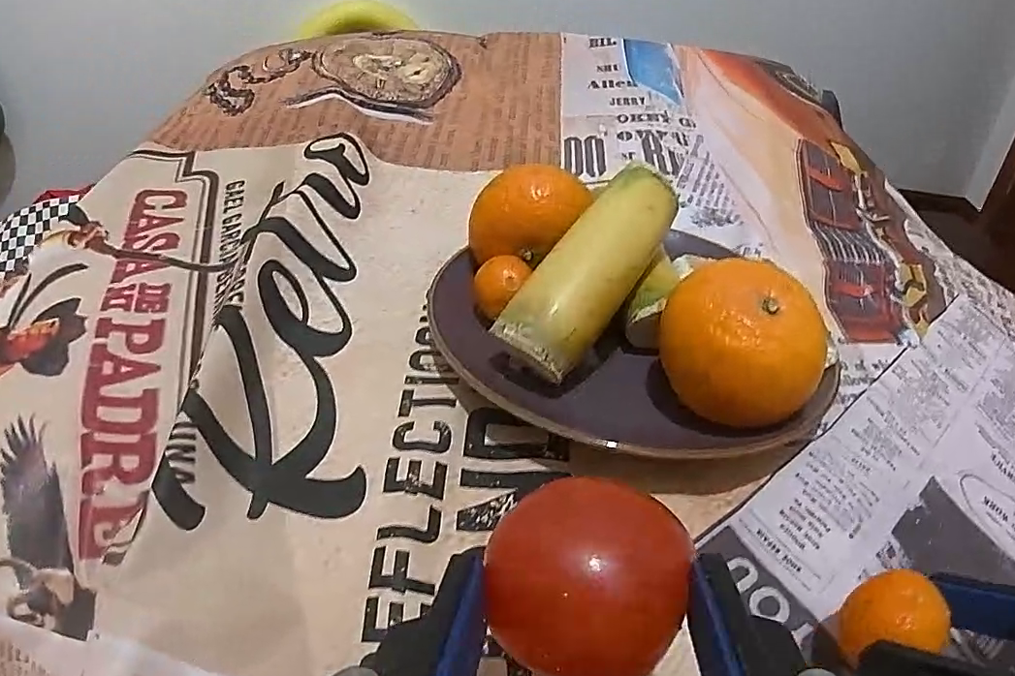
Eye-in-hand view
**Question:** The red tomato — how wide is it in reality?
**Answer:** About 4.3 centimeters.

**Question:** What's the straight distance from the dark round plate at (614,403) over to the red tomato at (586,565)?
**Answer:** Around 13.6 centimeters, point to point.

